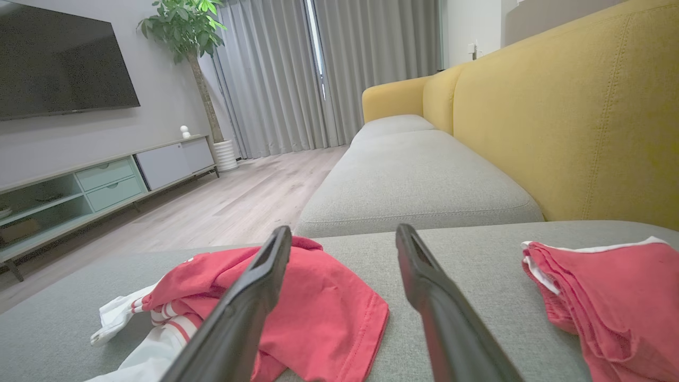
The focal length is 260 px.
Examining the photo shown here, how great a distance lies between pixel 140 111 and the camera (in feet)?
7.960

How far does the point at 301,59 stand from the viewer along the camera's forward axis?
10.925 feet

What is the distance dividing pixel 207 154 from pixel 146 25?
4.384 ft

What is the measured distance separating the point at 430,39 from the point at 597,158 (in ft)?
10.746

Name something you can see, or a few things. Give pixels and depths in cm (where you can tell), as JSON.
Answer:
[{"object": "garment", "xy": [329, 313], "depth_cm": 22.8}, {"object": "folded red cloth", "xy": [620, 292]}]

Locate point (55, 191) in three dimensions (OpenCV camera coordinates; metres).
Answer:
(-1.896, -0.137, 1.656)

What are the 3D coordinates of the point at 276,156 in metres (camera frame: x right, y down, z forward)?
(-0.918, -0.803, 3.745)

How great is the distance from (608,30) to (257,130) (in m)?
3.866

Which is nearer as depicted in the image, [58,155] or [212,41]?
[58,155]

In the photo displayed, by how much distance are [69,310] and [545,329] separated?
573mm

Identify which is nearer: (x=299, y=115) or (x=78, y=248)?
(x=78, y=248)

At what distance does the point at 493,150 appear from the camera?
2.749ft

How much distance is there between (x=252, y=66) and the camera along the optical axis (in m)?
3.455

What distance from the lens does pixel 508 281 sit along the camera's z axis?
0.271m

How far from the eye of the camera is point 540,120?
56.2 centimetres

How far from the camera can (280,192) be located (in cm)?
203.4

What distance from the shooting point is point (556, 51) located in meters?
0.512

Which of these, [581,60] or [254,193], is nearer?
[581,60]
